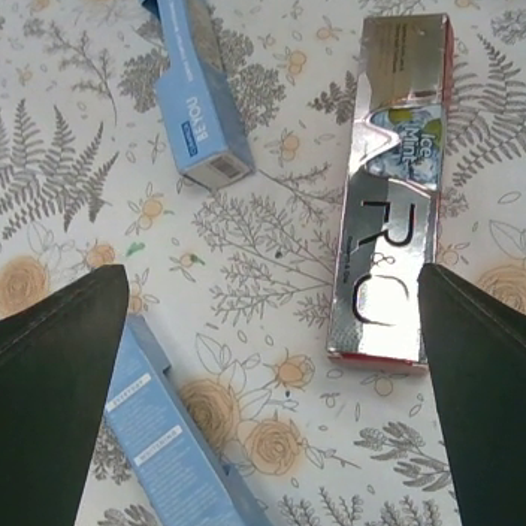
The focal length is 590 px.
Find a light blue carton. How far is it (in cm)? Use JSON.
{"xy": [209, 516], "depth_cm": 26.1}
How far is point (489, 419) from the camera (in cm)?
9.9
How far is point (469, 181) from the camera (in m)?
0.32
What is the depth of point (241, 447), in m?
0.30
